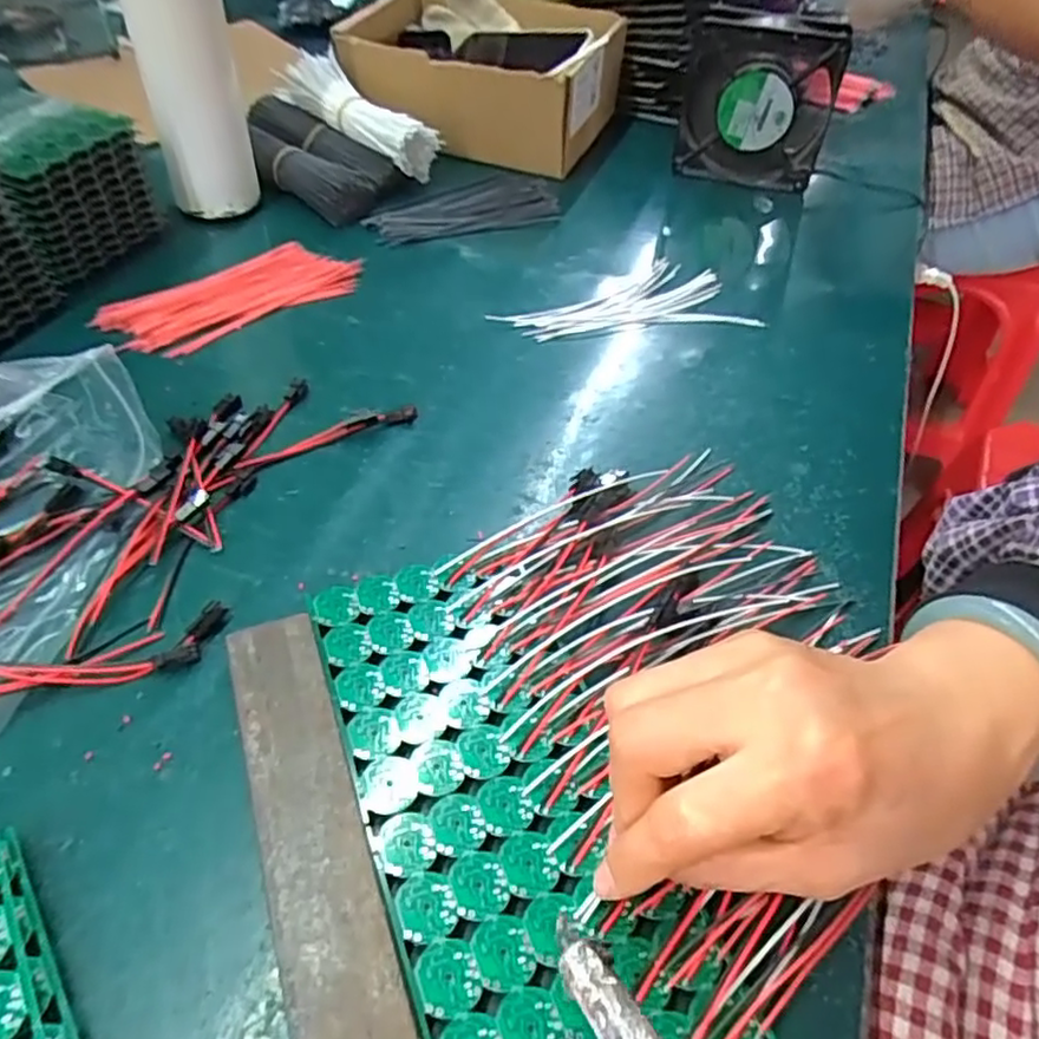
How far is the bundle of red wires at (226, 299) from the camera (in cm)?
51.2
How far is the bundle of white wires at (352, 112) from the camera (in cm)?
64.0
